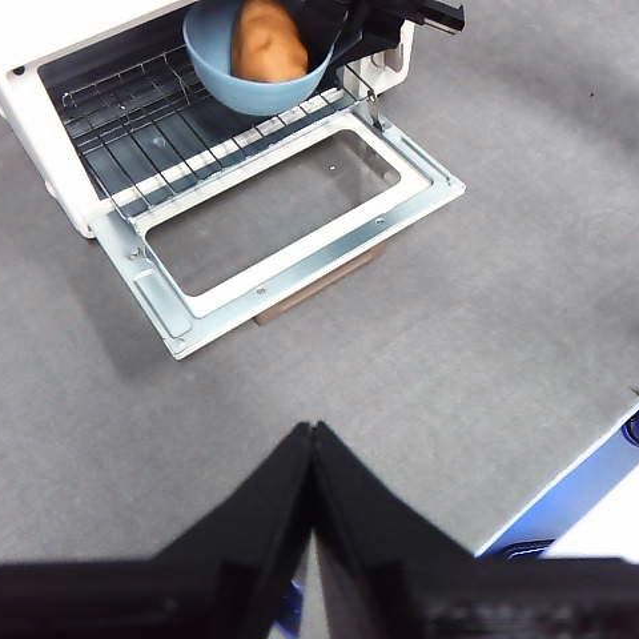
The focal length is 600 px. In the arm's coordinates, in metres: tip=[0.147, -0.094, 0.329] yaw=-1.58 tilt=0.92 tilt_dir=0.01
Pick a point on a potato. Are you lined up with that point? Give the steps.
Potato: at (265, 39)
Where the gripper would land, going straight down: (333, 631)
Error right in the image ≈ -0.040 m
Error up in the image ≈ 0.402 m
Image right, in the arm's axes = (cos(yaw), sin(yaw)) = (cos(-1.58), sin(-1.58)) = (-0.009, -1.000)
Image up, in the arm's axes = (-sin(yaw), cos(yaw)) = (1.000, -0.009)
Move = error right × image right + error up × image up = -0.040 × (-0.009, -1.000) + 0.402 × (1.000, -0.009) = (0.402, 0.036) m
New position = tip + move = (0.147, -0.094) + (0.402, 0.036) = (0.549, -0.058) m
Distance to move = √(0.402² + 0.036²) = 0.404 m
Lined up (within 0.02 m)? 0.404 ≥ 0.02, so no
